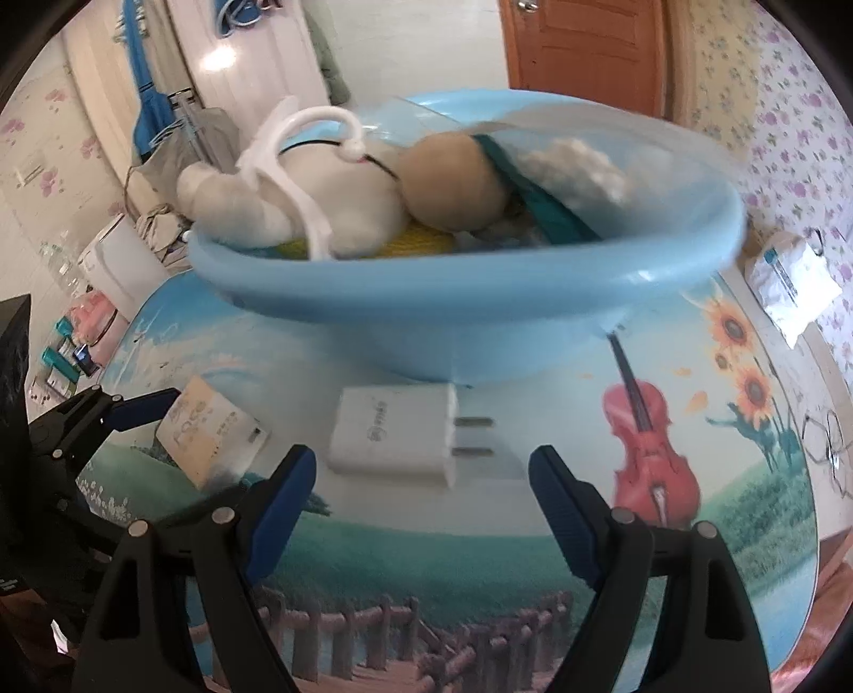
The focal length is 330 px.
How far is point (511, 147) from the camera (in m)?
0.09
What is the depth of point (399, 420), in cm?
12.4
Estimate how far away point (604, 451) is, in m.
0.12
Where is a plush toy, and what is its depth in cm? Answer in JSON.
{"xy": [451, 186], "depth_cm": 10.5}
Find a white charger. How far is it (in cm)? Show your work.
Pixel: (389, 432)
Opposite edges: (408, 476), (420, 385)
Apparent size = √((420 - 408)² + (476 - 385)²) = 92 px
Actual size ≈ 3.6 cm
Depth = focal length × actual size / apparent size = 330 × 3.6 / 92 = 12.9 cm
